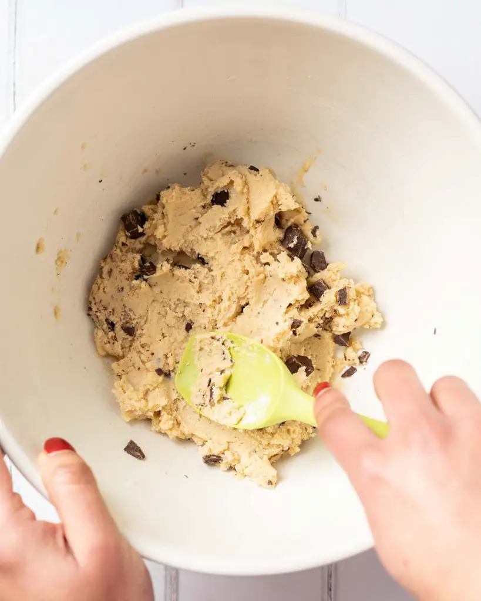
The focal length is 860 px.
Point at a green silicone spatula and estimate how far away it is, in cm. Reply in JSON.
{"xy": [258, 386], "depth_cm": 47.1}
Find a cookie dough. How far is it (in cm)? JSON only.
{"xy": [221, 291], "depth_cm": 49.1}
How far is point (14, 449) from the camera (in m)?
0.396
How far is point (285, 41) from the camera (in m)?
0.418
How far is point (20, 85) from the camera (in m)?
0.501
